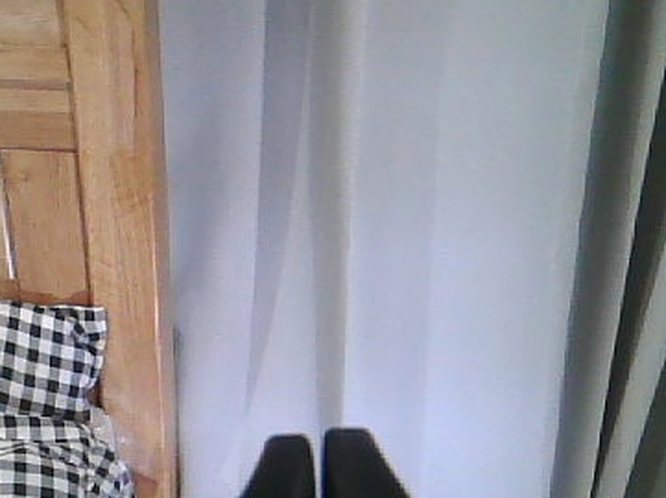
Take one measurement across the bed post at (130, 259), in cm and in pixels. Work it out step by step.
Actual span ≈ 6.9 cm
Endpoints: (87, 262), (166, 257)
Span in the image = √((166 − 87)² + (262 − 257)²) = 79 px
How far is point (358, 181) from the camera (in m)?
0.825
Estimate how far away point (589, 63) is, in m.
0.818
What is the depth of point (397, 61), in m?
0.807
